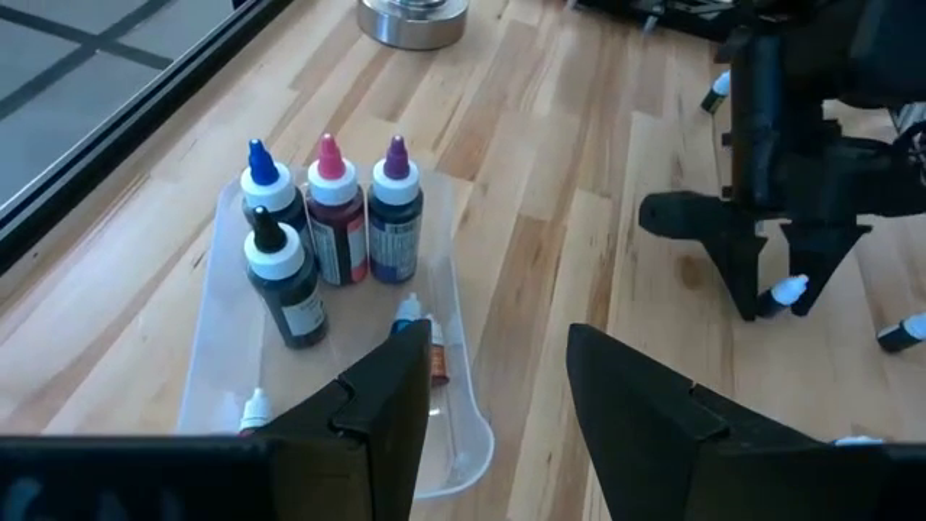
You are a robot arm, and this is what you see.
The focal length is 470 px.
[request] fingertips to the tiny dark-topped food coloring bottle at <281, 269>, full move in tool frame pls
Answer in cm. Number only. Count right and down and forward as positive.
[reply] (-10.6, 2.9, 13.0)
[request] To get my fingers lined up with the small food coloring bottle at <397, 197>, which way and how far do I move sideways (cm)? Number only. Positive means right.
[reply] -5.2
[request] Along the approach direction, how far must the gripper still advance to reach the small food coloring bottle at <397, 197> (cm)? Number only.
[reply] 17.8
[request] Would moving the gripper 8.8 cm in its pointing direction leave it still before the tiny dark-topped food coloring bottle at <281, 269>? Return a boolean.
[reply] True
